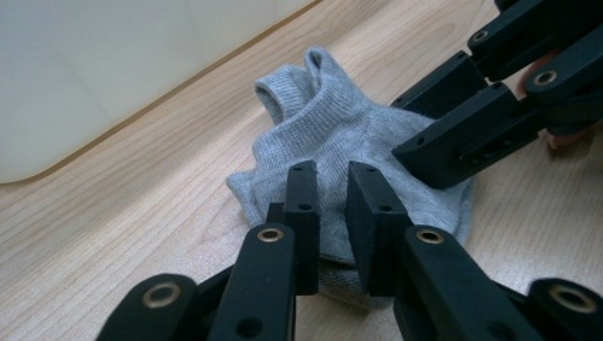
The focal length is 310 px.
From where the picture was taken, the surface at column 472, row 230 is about 4.5 inches away.
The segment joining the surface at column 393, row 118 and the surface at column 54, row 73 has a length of 5.0 inches.
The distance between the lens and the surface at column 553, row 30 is 4.0 inches.
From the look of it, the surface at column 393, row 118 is 4.1 inches from the camera.
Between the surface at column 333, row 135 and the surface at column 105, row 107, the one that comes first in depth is the surface at column 333, row 135.
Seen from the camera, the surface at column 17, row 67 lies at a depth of 4.2 inches.
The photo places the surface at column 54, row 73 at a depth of 4.6 inches.
